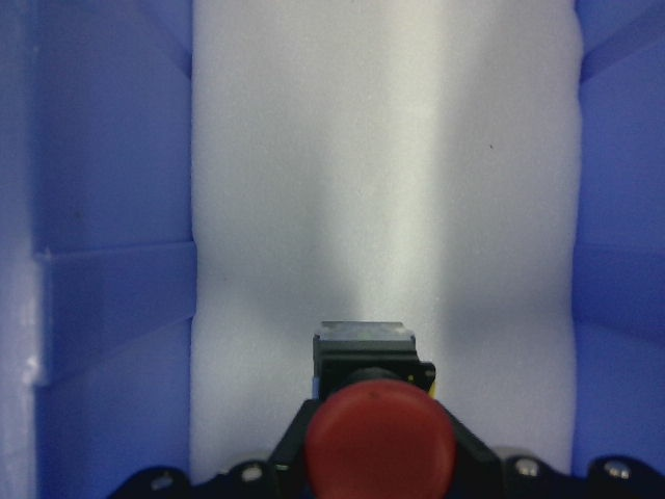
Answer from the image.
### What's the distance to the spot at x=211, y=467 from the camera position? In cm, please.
21.7 cm

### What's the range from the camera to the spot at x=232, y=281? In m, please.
0.215 m

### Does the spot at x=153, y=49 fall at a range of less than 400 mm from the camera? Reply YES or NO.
YES

